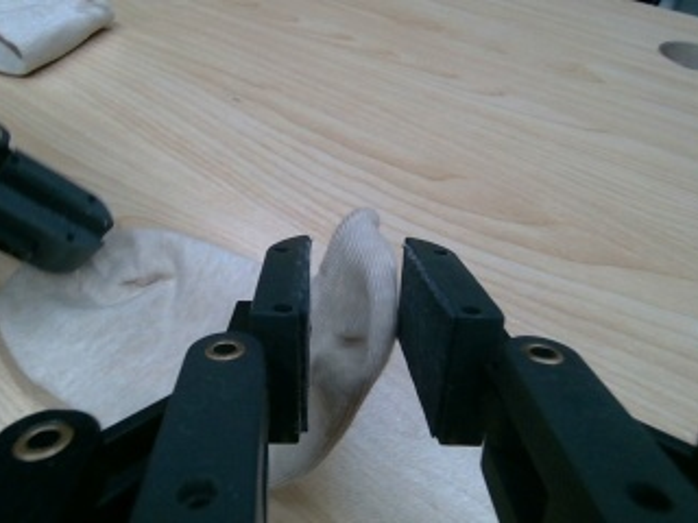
Prompt: What's the depth of the spot at (350, 456) in this frame? Measure in cm.
Response: 14.8

Prompt: how far away is the spot at (518, 177) from the camera in this shot
Measure in cm.
Response: 25.1

Prompt: camera to the spot at (507, 269) distance pls
Measure in cm.
Response: 20.8

Prompt: camera to the spot at (463, 251) distance pls
Measure in cm.
Response: 21.2

Prompt: Between the spot at (49, 432) and the spot at (600, 321), which is at greater depth?
Response: spot at (600, 321)

Prompt: camera to the spot at (49, 367) distance pls
Measure in cm.
Response: 15.3

Prompt: What is the distance between the spot at (518, 177) and the spot at (49, 367), measured point to point? Measure in cm.
Response: 22.6

Prompt: How far from the spot at (350, 456) is the spot at (49, 432)? Measure in cm.
Response: 10.6

